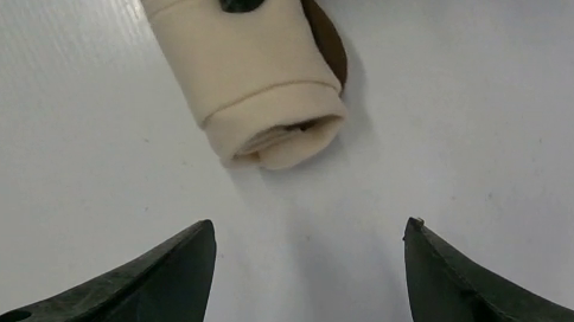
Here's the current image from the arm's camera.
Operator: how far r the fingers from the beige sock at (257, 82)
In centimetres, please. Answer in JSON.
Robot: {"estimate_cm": 5.5}
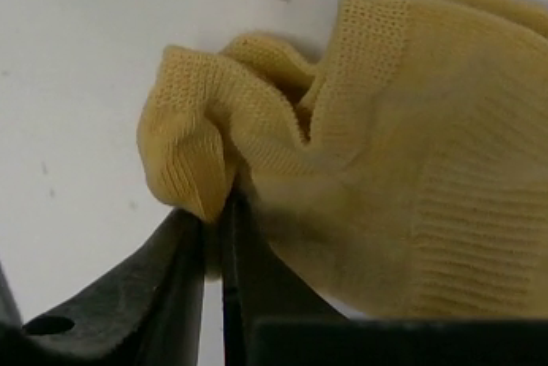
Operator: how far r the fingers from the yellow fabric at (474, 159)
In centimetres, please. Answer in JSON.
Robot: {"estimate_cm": 6.1}
